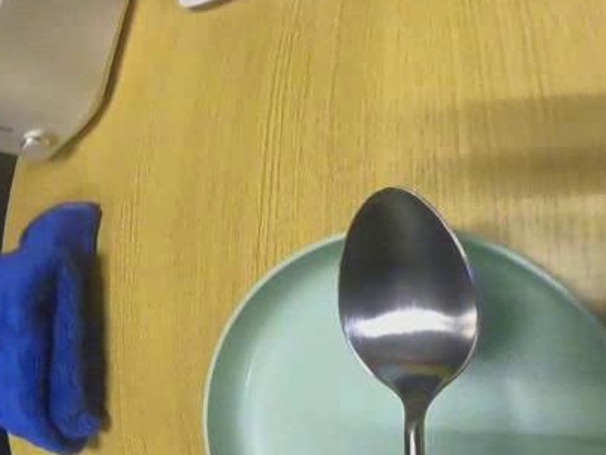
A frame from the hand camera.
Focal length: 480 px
Query: Where along the depth axis is point (522,65), counting from the camera? Reply in plain English.
Result: Its depth is about 20.3 centimeters.
Query: Between the steel spoon at (407,304) and the pale green plate at (292,431), what's closest to the camera? Reply in plain English.
Result: The steel spoon, by the look of it.
Query: What is the depth value of the folded blue cloth at (38,327)? Reply in plain English.
Result: 27.9 centimeters, roughly.
